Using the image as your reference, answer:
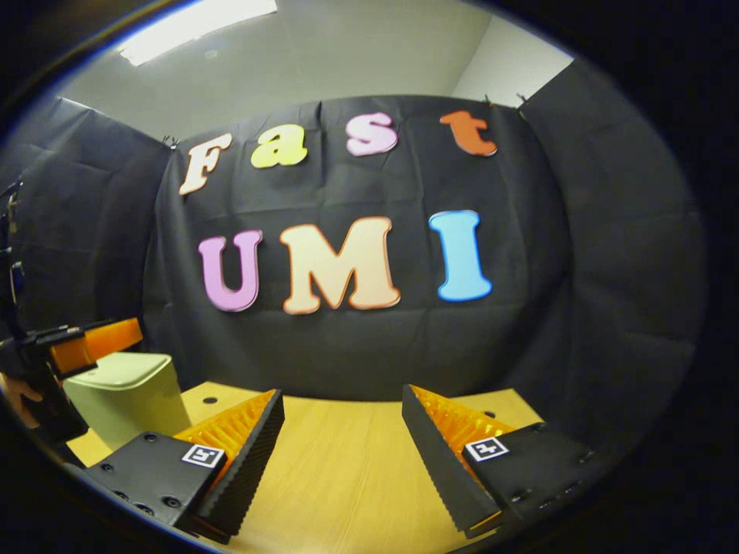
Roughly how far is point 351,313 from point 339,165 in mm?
560

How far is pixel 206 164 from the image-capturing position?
32.11 inches

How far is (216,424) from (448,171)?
886mm

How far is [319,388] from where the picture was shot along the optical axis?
0.717 m

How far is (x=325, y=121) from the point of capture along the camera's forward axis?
0.825m

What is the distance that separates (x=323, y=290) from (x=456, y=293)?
38.4 cm

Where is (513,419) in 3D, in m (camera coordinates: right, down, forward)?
(0.414, 0.414, 0.498)

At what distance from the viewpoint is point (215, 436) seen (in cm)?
7.2

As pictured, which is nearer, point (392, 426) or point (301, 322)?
point (392, 426)

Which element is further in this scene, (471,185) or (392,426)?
(471,185)

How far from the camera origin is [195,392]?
65.2 cm

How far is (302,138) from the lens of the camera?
81.4 centimetres

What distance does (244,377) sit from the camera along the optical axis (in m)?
0.743

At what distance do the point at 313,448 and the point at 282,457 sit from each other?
0.080 metres

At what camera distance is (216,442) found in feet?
0.222

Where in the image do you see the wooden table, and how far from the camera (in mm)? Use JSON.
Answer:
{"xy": [340, 477], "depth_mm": 342}

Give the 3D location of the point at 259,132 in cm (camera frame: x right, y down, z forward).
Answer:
(-42.1, -70.4, 82.8)

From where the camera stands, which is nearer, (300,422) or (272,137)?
(300,422)

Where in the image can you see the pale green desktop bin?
[128, 396]
